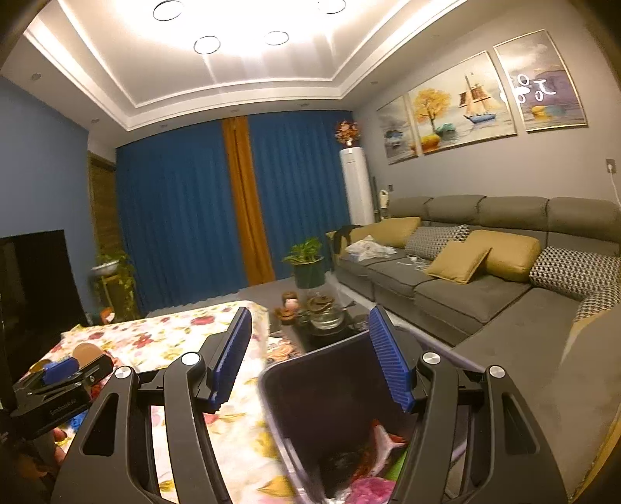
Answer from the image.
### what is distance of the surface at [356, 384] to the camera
0.33 m.

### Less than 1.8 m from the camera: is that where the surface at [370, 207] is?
No.

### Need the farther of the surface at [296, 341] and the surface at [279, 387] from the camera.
The surface at [296, 341].

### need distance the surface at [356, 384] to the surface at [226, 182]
3.12 m.

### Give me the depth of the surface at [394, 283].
1.69 m.

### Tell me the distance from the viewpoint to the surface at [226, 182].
2.98 m.

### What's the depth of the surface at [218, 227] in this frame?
3.01 m.

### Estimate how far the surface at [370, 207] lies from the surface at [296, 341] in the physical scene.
2.61 m.

